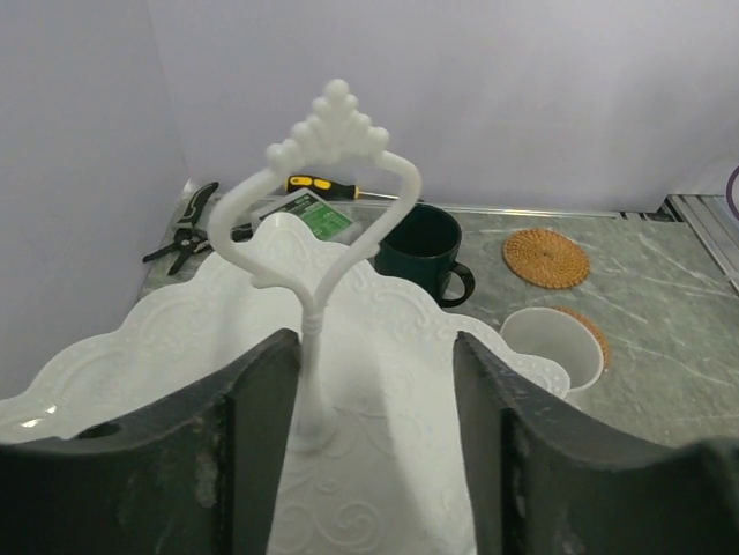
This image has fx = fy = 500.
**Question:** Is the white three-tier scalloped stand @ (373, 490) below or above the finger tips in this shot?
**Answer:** below

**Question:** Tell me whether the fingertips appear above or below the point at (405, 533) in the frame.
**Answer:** above

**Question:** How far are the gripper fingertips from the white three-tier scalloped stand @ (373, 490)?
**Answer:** 4.5 cm

